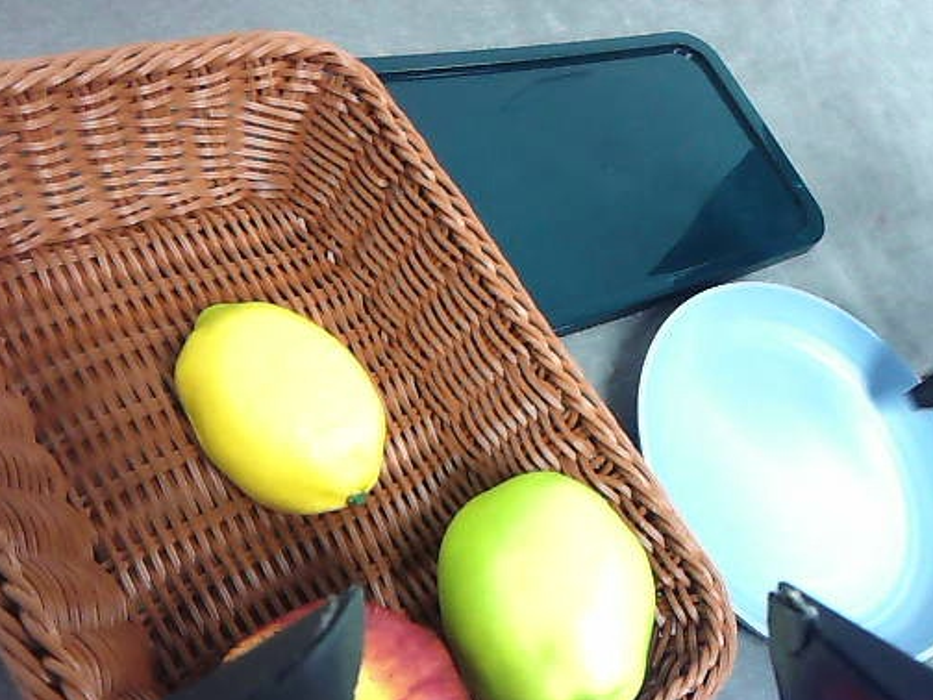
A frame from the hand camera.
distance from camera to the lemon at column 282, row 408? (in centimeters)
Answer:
26.4
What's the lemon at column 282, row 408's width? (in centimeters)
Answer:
7.5
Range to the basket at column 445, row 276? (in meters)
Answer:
0.331
